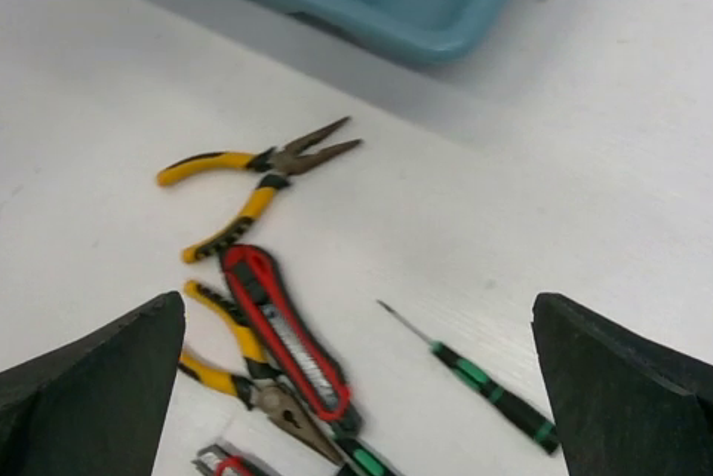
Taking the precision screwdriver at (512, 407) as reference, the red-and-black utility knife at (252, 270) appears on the left side in the photo.
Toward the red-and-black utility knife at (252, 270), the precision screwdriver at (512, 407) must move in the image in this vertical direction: up.
